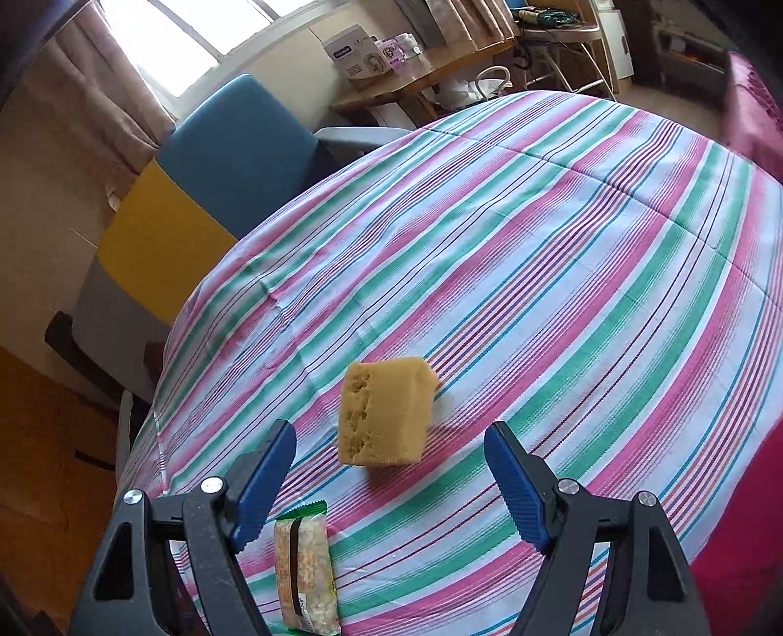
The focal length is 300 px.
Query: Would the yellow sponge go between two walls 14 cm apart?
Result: Yes
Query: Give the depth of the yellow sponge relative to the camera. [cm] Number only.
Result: 18.0
